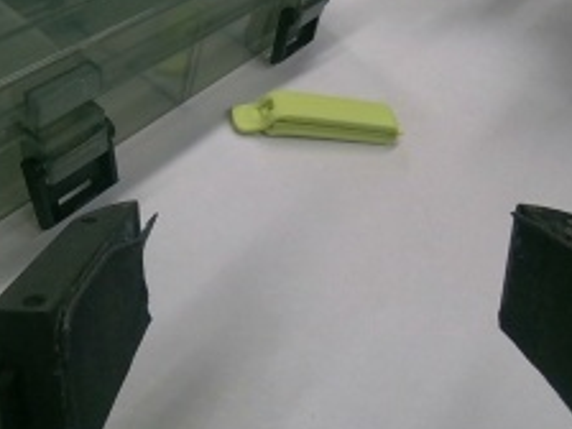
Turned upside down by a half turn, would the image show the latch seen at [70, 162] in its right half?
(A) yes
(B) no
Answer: A
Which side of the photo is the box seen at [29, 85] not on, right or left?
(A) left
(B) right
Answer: B
